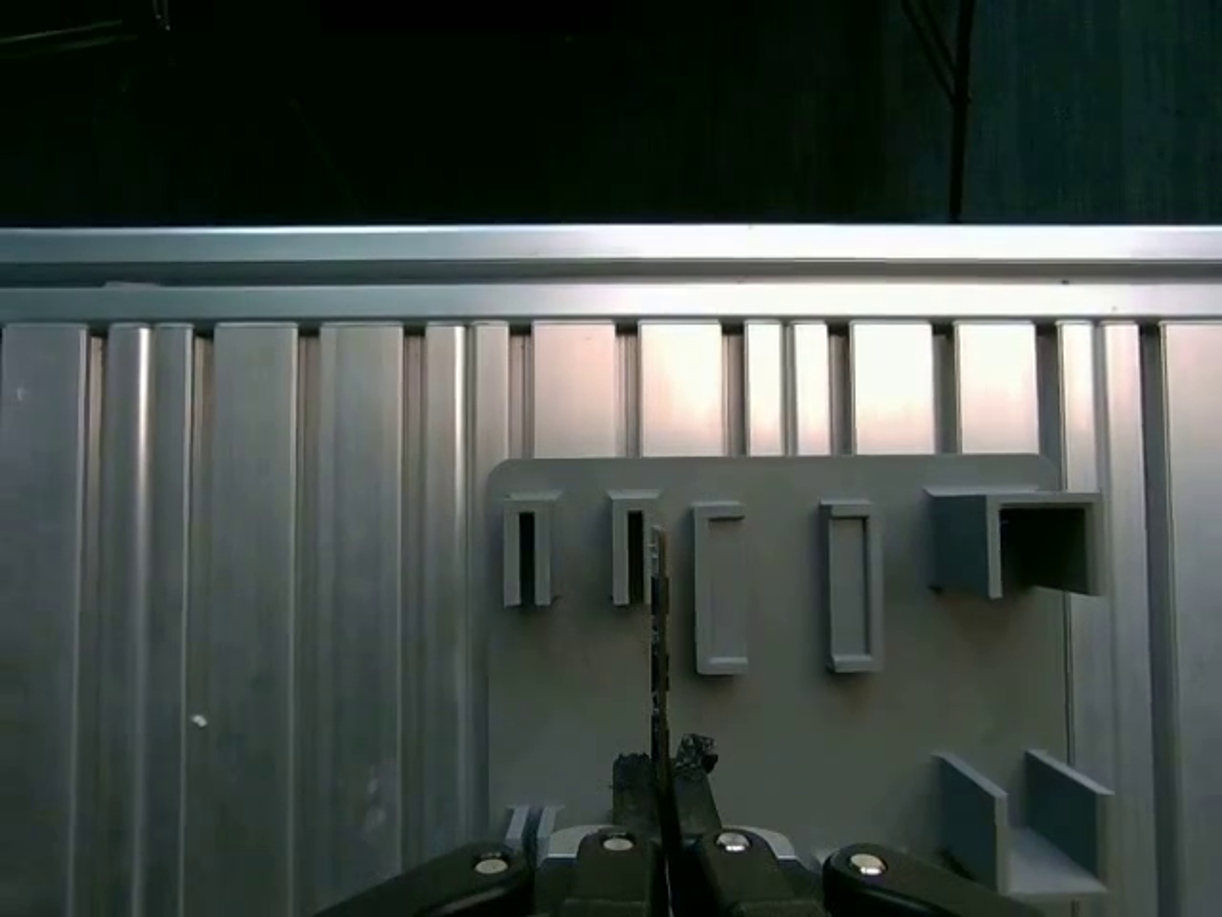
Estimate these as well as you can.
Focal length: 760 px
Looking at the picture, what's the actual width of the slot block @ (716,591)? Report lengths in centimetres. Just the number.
1.8
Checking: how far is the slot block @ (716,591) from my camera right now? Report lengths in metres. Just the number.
0.262
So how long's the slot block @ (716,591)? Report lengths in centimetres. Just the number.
5.9
